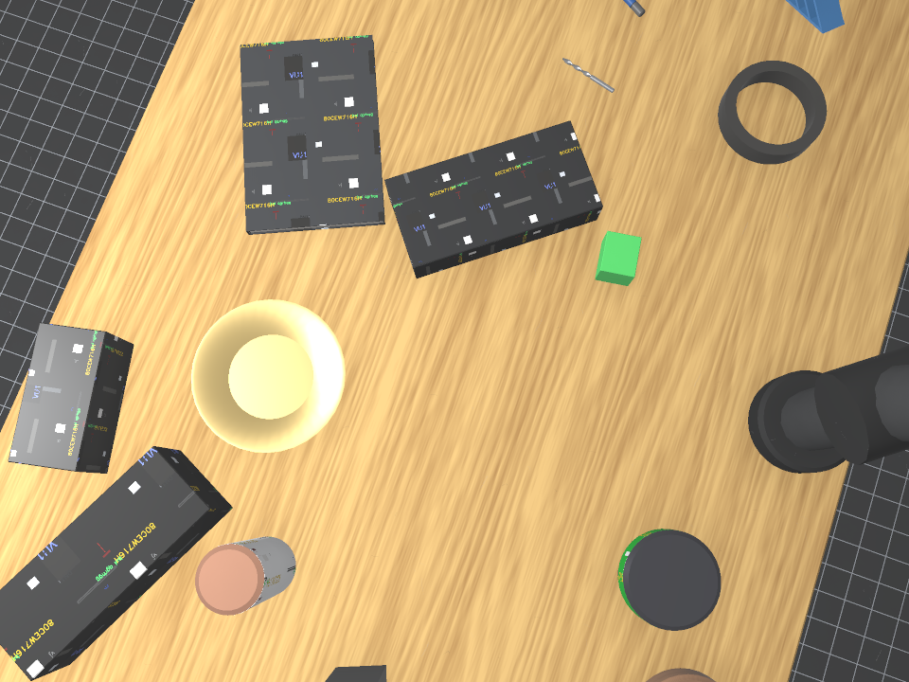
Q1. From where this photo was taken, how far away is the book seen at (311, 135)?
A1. 84.9 cm

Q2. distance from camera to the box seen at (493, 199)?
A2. 80.4 cm

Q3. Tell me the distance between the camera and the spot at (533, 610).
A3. 77.8 cm

